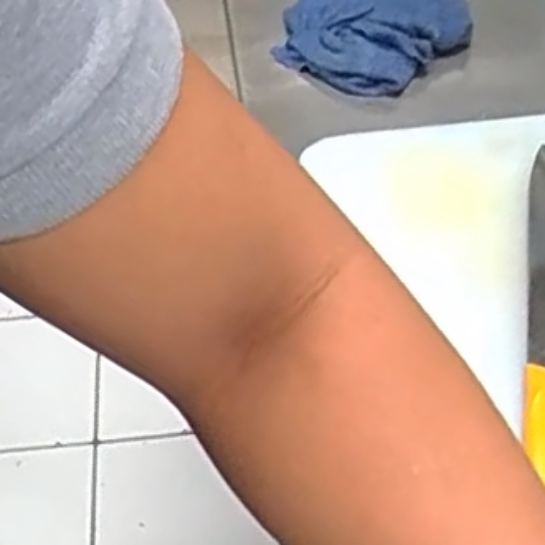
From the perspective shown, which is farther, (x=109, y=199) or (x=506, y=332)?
(x=506, y=332)

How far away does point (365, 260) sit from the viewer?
1.117ft

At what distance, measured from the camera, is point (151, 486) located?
1560mm

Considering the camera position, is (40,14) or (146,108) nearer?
(40,14)

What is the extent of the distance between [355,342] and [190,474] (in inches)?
50.37

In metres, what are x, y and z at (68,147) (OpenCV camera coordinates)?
(-0.051, -0.031, 0.243)

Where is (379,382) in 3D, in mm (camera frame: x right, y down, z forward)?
(36, 37, 313)

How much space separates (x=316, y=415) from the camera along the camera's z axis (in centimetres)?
31.8

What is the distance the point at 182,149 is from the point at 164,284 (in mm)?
40

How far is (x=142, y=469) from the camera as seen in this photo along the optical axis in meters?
1.57

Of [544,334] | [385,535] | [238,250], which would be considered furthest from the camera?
[544,334]

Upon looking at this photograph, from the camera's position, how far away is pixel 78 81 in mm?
238

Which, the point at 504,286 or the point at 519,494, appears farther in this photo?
the point at 504,286

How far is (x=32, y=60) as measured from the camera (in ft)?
0.75

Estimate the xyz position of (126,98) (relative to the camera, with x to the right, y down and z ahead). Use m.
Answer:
(-0.037, -0.045, 0.249)

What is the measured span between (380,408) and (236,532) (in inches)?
49.50

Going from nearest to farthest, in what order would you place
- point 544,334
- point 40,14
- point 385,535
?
point 40,14 → point 385,535 → point 544,334

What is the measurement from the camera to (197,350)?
0.32 metres

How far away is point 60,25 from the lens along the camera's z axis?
232 millimetres

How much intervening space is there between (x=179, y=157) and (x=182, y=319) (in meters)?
0.05

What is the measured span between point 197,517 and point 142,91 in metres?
1.36

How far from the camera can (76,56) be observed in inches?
9.34

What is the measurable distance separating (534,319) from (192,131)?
424 millimetres
